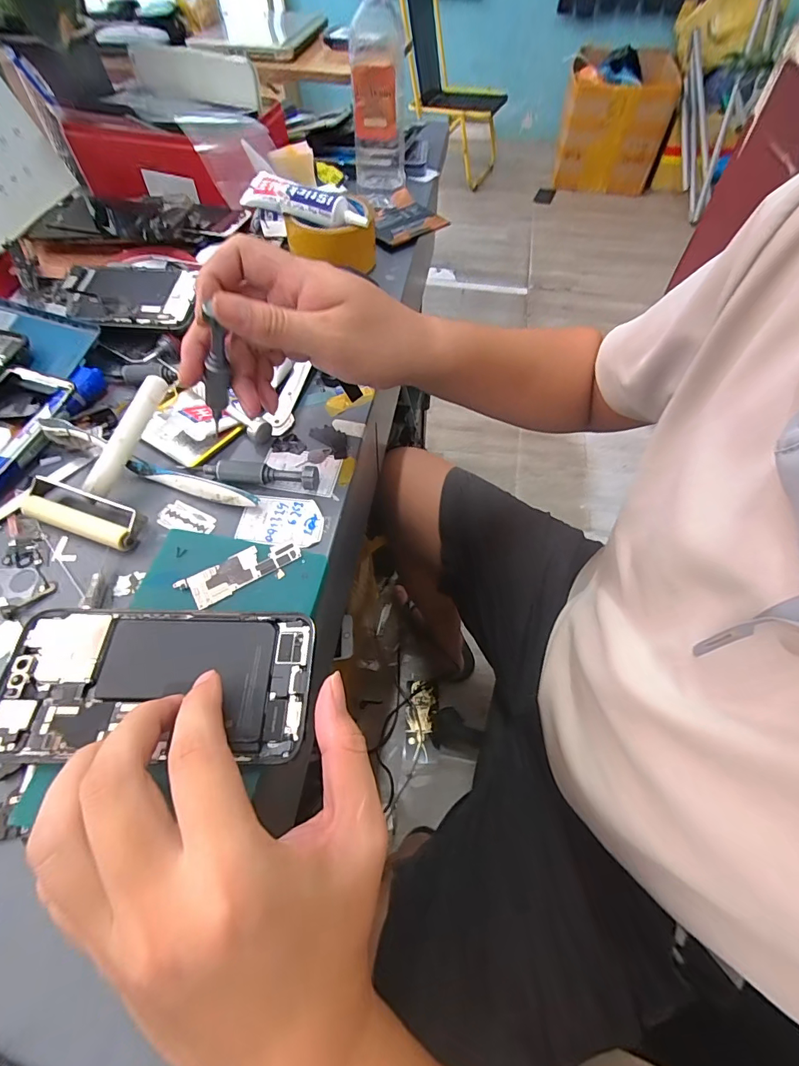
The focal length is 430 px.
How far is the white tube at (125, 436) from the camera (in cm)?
31.1
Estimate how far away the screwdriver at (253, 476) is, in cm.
31.9
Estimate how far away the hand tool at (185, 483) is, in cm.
31.5
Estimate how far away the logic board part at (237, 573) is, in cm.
26.9
